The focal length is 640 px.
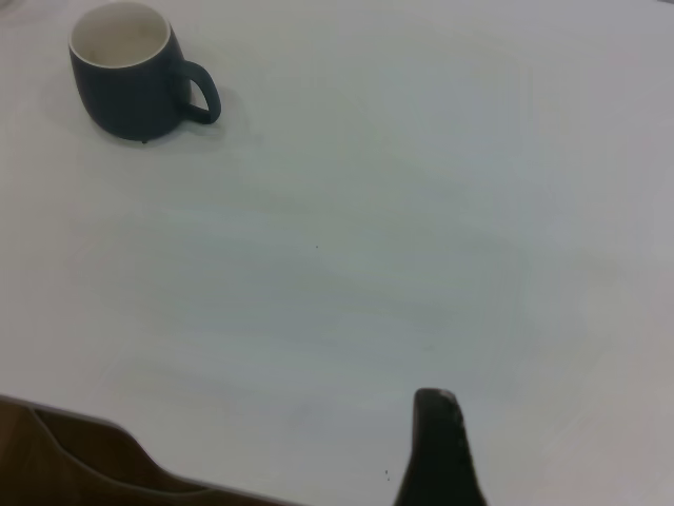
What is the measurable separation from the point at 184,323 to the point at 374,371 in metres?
0.150

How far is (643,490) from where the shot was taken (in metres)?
0.441

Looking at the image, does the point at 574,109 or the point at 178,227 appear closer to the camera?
the point at 178,227

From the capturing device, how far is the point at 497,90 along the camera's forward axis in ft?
2.038

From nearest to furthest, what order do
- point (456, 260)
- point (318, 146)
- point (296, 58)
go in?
point (456, 260) → point (318, 146) → point (296, 58)

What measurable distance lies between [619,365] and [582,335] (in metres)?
0.033

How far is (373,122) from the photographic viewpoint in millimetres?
598

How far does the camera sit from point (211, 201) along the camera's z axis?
551 mm

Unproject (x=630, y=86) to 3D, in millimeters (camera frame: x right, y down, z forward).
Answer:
(290, -166, 627)

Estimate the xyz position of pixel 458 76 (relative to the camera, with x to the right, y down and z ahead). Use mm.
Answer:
(124, -178, 629)

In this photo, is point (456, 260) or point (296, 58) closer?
point (456, 260)

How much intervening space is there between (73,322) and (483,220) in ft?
1.121

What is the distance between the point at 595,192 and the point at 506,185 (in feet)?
0.254

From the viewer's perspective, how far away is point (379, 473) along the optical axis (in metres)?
0.444

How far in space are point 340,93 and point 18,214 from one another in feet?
1.002

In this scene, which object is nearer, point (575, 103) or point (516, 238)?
point (516, 238)

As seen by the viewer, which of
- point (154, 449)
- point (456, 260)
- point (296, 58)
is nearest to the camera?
point (154, 449)

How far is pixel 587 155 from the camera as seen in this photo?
58.4cm

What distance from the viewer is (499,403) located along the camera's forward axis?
0.470 m

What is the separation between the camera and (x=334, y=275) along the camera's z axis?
0.518 meters

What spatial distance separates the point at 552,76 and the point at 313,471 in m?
0.440

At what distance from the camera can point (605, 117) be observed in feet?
1.990

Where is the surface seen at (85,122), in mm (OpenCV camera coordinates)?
(-224, -124, 589)
